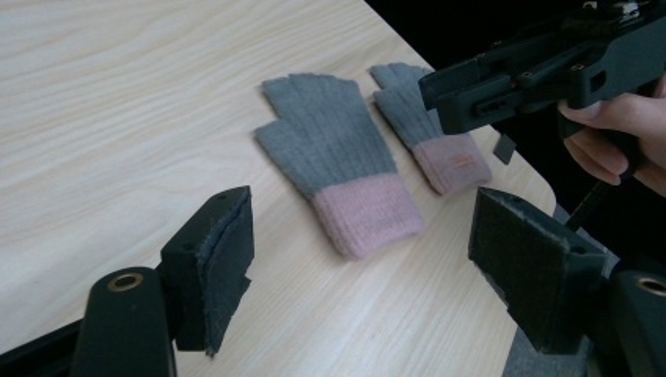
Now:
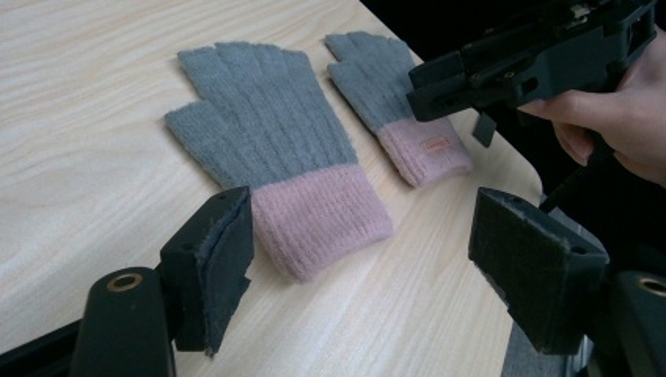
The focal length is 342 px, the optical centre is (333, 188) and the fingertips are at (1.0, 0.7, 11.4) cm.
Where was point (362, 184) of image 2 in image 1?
[400, 189]
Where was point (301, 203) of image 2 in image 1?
[355, 201]
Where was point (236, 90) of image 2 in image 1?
[305, 111]
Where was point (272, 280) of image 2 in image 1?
[332, 257]
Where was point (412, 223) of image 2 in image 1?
[439, 224]
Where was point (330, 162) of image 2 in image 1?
[376, 171]
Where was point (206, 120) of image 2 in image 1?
[284, 134]
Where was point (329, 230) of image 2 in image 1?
[376, 222]
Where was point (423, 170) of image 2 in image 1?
[450, 181]
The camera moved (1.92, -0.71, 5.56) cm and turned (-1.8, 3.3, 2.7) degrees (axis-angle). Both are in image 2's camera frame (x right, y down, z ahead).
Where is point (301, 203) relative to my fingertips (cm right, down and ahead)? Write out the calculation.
Same point in image 1: (355, 201)
Lens distortion: small
With the camera's turn undone = (355, 201) rotated by (1.8, -3.3, -2.7) degrees = (336, 190)
Disparity in x = 336 − 301 = 35 px
Pixels from centre = 336 − 333 = 3 px
Depth = (focal length × move right − pixels from centre × move ahead) ÷ disparity = (342 × 1.92 − 3 × 5.56) ÷ 35 = (656.64 − 16.68) ÷ 35 = 639.96 ÷ 35 = 18.3 cm
Right of the camera = (x − centre x) × depth ÷ focal length = (301 − 333) × 18.3 ÷ 342 = -1.7 cm
Down from the camera = (y − centre y) × depth ÷ focal length = (203 − 188) × 18.3 ÷ 342 = 0.8 cm
Offset = (right, down, depth) − fingertips = (-1.7, 0.8, 18.3) − (1.0, 0.7, 11.4) = (-2.7, 0.1, 6.9) cm
Between the fingers? no
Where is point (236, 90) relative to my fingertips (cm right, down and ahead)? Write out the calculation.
Same point in image 1: (305, 111)
Lens distortion: small
With the camera's turn undone = (305, 111) rotated by (1.8, -3.3, -2.7) degrees = (281, 101)
Disparity in x = 281 − 236 = 45 px
Pixels from centre = 281 − 333 = -52 px
Depth = (focal length × move right − pixels from centre × move ahead) ÷ disparity = (342 × 1.92 − (-52) × 5.56) ÷ 45 = (656.64 − (-289.12)) ÷ 45 = 945.76 ÷ 45 = 21.0 cm
Right of the camera = (x − centre x) × depth ÷ focal length = (236 − 333) × 21.0 ÷ 342 = -6.0 cm
Down from the camera = (y − centre y) × depth ÷ focal length = (90 − 188) × 21.0 ÷ 342 = -6.0 cm
Offset = (right, down, depth) − fingertips = (-6.0, -6.0, 21.0) − (1.0, 0.7, 11.4) = (-7.0, -6.7, 9.6) cm
Between the fingers? no
